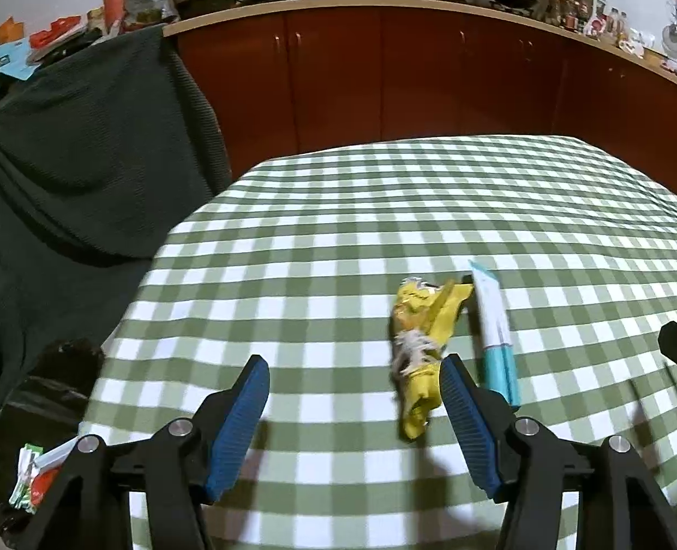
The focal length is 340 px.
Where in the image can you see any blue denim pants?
I can't see the blue denim pants here.
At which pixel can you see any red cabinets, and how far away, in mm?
(410, 72), 1106 mm
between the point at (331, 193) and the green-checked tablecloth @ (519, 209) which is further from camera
the point at (331, 193)
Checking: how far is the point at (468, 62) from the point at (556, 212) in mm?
about 1242 mm
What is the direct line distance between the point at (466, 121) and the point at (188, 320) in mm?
about 1500 mm
